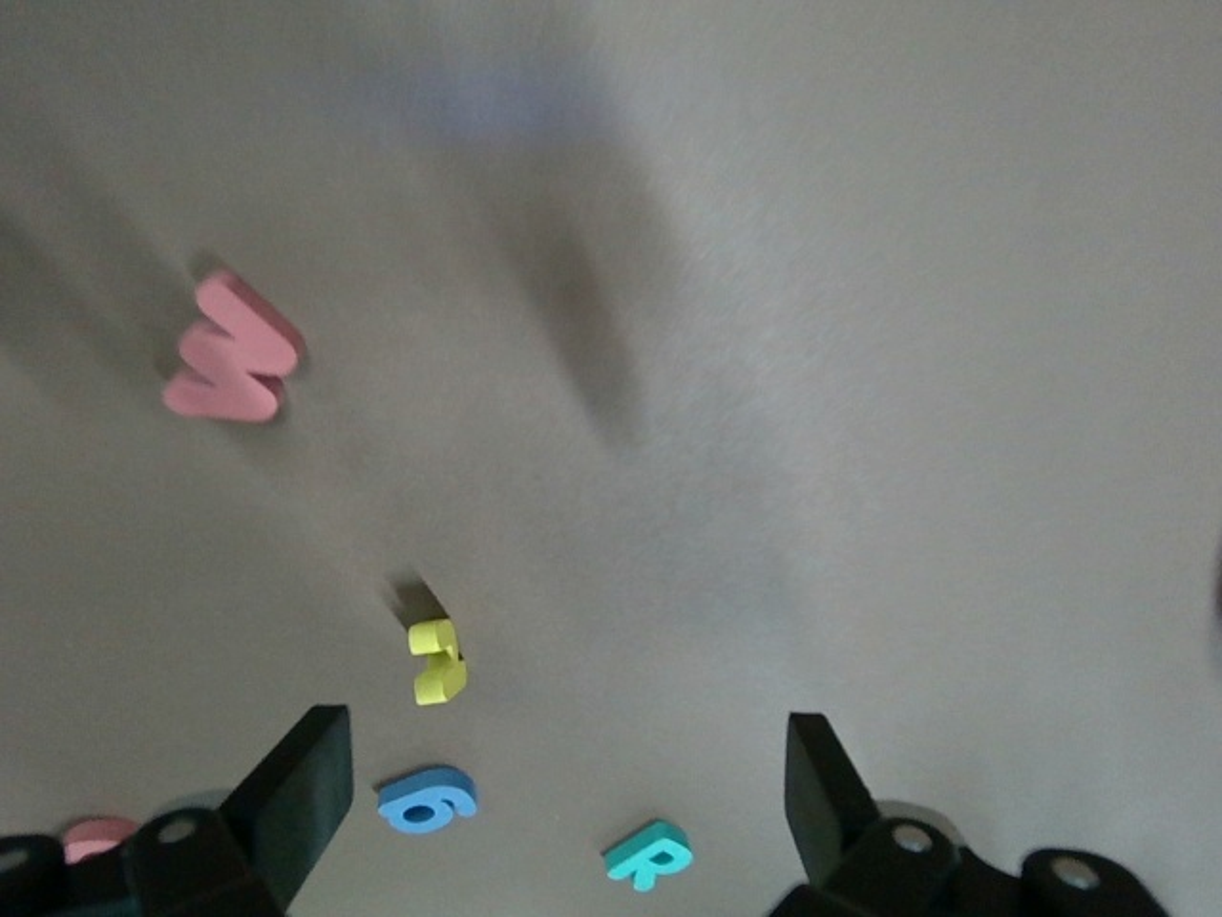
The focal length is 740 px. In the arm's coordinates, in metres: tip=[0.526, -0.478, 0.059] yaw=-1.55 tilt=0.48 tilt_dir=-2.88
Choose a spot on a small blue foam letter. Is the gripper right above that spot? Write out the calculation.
Small blue foam letter: at (655, 851)
Where the gripper would land: (552, 556)
Offset right in the picture ≈ 0.032 m
Offset up in the picture ≈ -0.155 m
Picture right, in the arm's axes = (cos(yaw), sin(yaw)) = (cos(-1.55), sin(-1.55)) = (0.021, -1.000)
Picture up, in the arm's axes = (-sin(yaw), cos(yaw)) = (1.000, 0.021)
Move = offset right · picture right + offset up · picture up = 0.032 · (0.021, -1.000) + (-0.155) · (1.000, 0.021) = (-0.154, -0.035) m
New position = tip + move = (0.526, -0.478) + (-0.154, -0.035) = (0.372, -0.513) m
Distance to move = √((-0.154)² + (-0.035)²) = 0.158 m
Lined up (within 0.02 m)? 0.158 ≥ 0.02, so no
